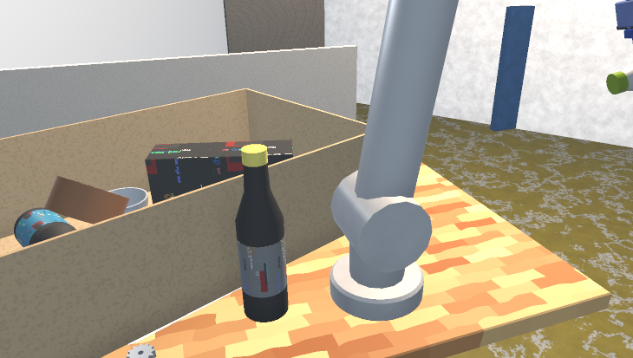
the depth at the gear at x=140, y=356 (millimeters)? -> 581
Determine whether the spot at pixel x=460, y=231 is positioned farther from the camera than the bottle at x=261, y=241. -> yes
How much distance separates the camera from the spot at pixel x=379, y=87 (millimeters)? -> 571
